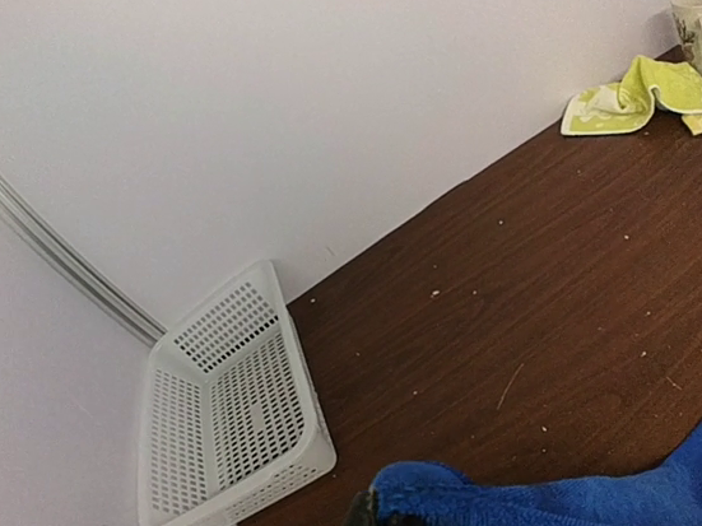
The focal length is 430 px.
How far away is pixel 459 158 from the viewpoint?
0.659m

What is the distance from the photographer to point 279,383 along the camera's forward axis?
57.2 cm

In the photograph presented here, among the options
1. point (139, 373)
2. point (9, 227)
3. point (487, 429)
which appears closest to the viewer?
point (487, 429)

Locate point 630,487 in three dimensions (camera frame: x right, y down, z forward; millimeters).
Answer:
(199, 159, 232)

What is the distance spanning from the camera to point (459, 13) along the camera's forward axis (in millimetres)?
539

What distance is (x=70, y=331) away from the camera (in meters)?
0.498

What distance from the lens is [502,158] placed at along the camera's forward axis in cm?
66.8

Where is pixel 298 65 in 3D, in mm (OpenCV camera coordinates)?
(-72, -264, 532)

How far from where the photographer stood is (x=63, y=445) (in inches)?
14.76

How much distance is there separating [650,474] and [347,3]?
620 mm

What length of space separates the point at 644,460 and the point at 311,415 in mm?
299

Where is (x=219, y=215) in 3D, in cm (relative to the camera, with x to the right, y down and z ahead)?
(-19.2, -7.0, 60.8)

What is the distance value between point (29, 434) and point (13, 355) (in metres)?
0.096

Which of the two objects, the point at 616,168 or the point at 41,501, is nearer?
the point at 41,501

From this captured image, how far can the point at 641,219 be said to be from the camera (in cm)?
43.6

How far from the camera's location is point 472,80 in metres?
0.596

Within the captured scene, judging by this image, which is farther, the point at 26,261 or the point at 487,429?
the point at 26,261

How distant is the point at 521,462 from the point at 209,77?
0.570 metres

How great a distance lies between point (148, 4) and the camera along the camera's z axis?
1.434ft

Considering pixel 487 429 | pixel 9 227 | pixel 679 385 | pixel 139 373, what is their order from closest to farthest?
pixel 679 385
pixel 487 429
pixel 9 227
pixel 139 373

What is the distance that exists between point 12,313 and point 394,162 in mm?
569

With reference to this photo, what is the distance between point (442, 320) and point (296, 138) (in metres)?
0.317
